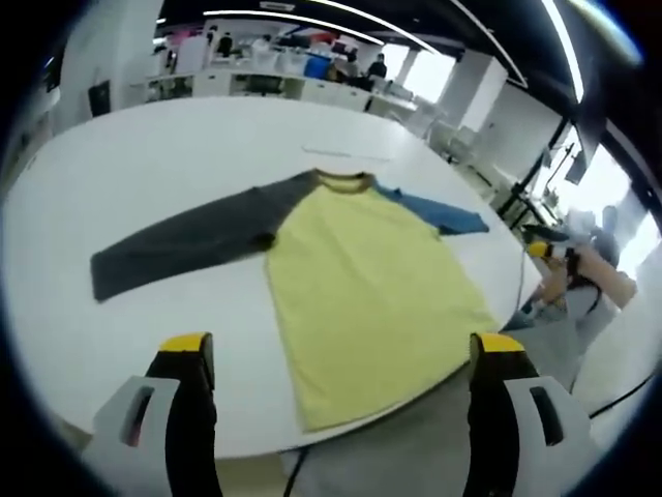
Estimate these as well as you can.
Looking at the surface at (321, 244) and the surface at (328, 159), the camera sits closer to the surface at (321, 244).
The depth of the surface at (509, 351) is 7.3 cm.
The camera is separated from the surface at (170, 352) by 6.9 cm.
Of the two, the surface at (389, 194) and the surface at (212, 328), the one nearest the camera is the surface at (212, 328).
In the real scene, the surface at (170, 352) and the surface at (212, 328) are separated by 15.2 cm, point to point.
